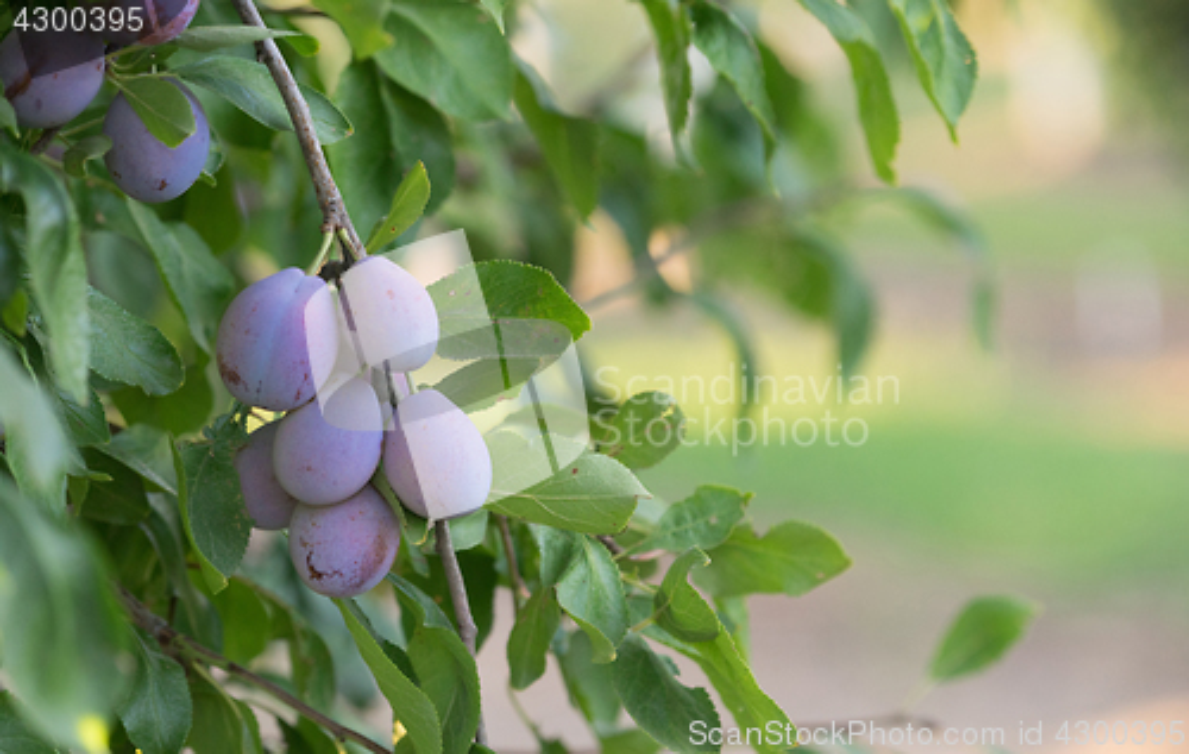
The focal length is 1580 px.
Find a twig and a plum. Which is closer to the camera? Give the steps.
Twig: pixel (460, 602), depth: about 51.3 cm
Plum: pixel (279, 341), depth: about 45.3 cm
Comparison: 45.3 < 51.3
Closer: plum
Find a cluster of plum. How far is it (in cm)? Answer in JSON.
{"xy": [345, 419], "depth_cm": 46.4}
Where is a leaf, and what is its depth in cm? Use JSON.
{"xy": [262, 96], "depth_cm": 48.3}
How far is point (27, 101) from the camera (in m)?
0.459
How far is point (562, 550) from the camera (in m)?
0.545
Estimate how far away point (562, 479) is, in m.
0.505
